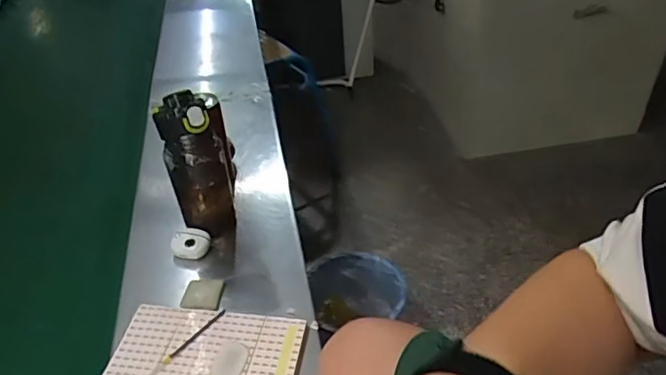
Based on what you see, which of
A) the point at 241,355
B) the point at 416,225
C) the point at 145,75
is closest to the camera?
the point at 241,355

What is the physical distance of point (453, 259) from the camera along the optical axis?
170.0cm

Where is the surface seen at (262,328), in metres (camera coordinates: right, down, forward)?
(-0.082, 0.165, 0.645)

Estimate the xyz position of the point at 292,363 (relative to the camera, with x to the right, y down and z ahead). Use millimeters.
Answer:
(-46, 196, 615)

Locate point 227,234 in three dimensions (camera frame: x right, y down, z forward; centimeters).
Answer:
(-15.1, 6.7, 78.7)

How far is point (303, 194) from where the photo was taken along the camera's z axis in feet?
6.413

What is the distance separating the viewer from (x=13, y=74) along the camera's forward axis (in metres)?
1.579

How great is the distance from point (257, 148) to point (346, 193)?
40.93 inches

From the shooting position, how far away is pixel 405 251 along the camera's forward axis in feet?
5.793

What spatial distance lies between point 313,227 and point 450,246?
445 mm

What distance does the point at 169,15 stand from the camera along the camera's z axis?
204.5 cm

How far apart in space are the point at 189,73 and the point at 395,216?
93.9cm

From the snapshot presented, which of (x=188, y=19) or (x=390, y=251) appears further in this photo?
(x=188, y=19)

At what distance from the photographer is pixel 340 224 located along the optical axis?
1845mm

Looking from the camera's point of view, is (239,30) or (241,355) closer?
(241,355)

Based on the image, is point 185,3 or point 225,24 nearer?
point 225,24

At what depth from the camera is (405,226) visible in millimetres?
1861

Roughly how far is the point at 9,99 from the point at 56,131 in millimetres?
297

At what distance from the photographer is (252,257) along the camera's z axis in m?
0.777

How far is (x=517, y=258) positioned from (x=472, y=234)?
17.9 centimetres

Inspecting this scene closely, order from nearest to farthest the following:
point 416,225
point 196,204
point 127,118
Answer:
point 196,204 → point 127,118 → point 416,225

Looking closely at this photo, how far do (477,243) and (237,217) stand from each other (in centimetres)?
112.4

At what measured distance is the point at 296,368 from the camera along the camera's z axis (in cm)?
61.3
